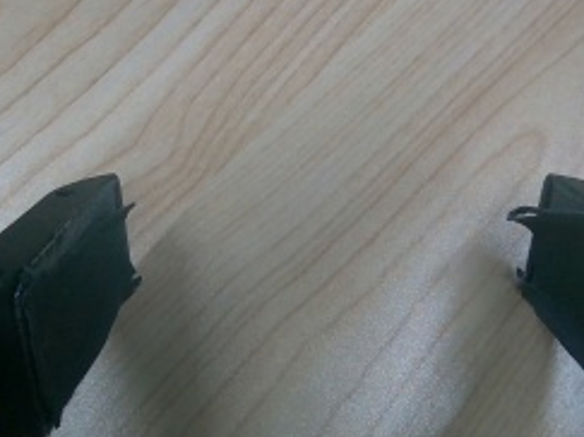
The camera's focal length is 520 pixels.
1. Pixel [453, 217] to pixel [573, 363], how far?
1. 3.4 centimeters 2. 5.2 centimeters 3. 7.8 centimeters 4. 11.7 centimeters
1
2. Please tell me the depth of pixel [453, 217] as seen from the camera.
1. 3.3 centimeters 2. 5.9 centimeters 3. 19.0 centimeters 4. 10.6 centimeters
4
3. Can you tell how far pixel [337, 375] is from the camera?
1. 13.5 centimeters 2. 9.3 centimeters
2
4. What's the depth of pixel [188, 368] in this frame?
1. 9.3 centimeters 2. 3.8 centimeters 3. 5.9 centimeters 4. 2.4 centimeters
1
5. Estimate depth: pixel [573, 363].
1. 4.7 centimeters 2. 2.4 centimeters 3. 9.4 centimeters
3
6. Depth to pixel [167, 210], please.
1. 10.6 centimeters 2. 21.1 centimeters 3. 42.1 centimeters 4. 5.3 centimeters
1
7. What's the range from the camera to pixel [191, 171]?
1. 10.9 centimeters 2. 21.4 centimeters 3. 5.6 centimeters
1
